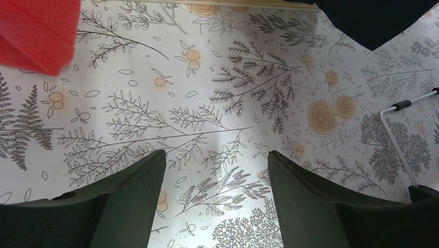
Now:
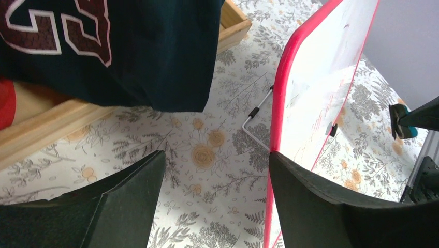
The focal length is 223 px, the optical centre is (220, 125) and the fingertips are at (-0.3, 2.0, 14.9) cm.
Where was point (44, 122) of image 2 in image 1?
out of view
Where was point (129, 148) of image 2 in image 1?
[247, 56]
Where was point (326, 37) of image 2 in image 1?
out of view
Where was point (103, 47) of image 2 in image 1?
out of view
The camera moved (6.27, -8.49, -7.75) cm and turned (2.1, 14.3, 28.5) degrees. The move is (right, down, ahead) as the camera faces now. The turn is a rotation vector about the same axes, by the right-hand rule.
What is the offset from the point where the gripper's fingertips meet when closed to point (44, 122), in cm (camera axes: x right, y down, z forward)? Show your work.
In image 1: out of view, so can't triangulate
Depth by eye ≈ 23.1 cm
Right of the camera ≈ -18.4 cm
Down from the camera ≈ -0.4 cm
Offset = (right, down, depth) - fingertips = (-18.4, -0.4, 23.1) - (-0.3, 2.0, 14.9) = (-18.1, -2.4, 8.2) cm
Between the fingers? no
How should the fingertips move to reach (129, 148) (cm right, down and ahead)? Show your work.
In image 1: (247, 56)
Lens distortion: small
Without the rotation = (247, 56) rotated by (-2.1, -14.3, -28.5) degrees = (159, 72)
Disparity in y = 72 - 148 = -76 px
Pixels from centre = 72 - 125 = -53 px
Depth = (focal length × move down - pixels from centre × move ahead) / disparity = (223 × (-8.49) - (-53) × (-7.75)) / (-76) = (-1893.27 - 410.75) / (-76) = -2304.02 / (-76) = 30.3 cm
Right of the camera ≈ -12.5 cm
Down from the camera ≈ 3.0 cm
Offset = (right, down, depth) - fingertips = (-12.5, 3.0, 30.3) - (-0.3, 2.0, 14.9) = (-12.2, 1.0, 15.4) cm
Between the fingers? no
